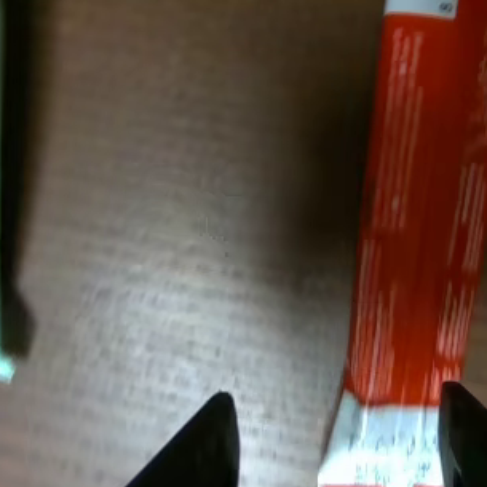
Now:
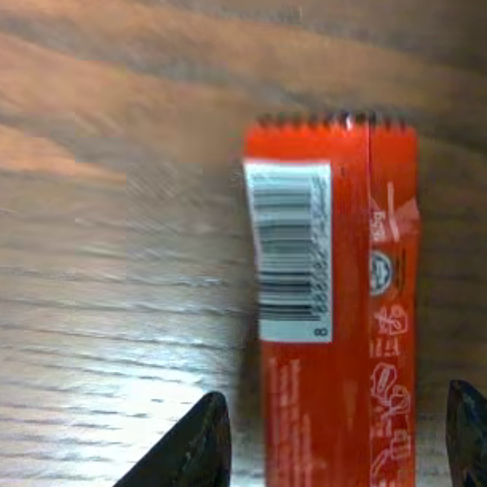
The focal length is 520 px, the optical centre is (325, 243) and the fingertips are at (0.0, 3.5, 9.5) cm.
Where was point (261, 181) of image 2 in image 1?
out of view
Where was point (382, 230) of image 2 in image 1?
out of view
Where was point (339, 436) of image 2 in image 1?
[445, 113]
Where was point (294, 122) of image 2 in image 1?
out of view
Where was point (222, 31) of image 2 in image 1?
out of view
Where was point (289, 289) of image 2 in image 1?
out of view
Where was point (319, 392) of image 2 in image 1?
[434, 68]
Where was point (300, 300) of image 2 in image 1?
out of view
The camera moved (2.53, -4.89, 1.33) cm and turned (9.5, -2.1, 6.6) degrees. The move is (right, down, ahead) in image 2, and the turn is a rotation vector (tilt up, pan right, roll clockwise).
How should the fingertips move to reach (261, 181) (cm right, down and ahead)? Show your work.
Same point in image 1: out of view, so can't triangulate
Depth by eye ≈ 9.8 cm
Right of the camera = (x - centre x) * depth / focal length = (261 - 325) * 9.8 / 520 = -1.2 cm
Down from the camera = (y - centre y) * depth / focal length = (181 - 243) * 9.8 / 520 = -1.2 cm
From the fingertips = (right, down, depth) - fingertips = (-1.2, -1.2, 9.8) - (0.0, 3.5, 9.5) = (-1.2, -4.7, 0.3) cm
Would the fingertips close on that exact spot? no
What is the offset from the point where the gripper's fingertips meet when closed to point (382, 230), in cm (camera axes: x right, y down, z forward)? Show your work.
Same point in image 1: out of view, so can't triangulate
Depth by eye ≈ 9.8 cm
Right of the camera = (x - centre x) * depth / focal length = (382 - 325) * 9.8 / 520 = 1.1 cm
Down from the camera = (y - centre y) * depth / focal length = (230 - 243) * 9.8 / 520 = -0.2 cm
From the fingertips = (right, down, depth) - fingertips = (1.1, -0.2, 9.8) - (0.0, 3.5, 9.5) = (1.1, -3.7, 0.3) cm
Would the fingertips close on that exact spot? no
